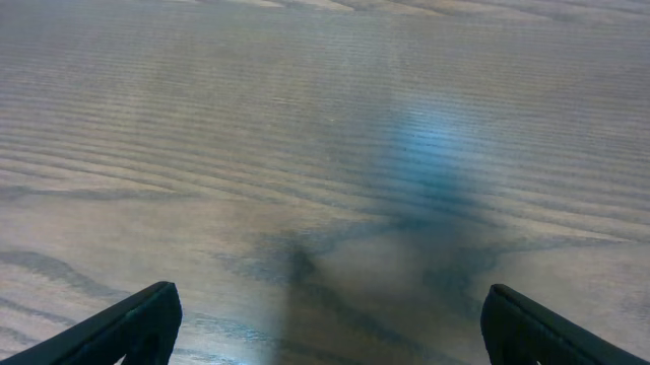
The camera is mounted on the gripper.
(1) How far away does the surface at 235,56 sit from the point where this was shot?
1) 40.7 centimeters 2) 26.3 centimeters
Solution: 2
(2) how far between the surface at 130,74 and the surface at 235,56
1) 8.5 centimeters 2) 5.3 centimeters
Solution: 1
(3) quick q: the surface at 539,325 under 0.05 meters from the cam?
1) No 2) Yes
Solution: 1
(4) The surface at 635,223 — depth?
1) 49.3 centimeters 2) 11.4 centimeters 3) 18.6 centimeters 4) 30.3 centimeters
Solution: 3
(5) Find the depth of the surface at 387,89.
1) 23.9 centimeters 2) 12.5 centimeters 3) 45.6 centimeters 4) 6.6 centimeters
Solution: 1
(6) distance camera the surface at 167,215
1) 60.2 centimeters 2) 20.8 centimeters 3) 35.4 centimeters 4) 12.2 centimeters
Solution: 2
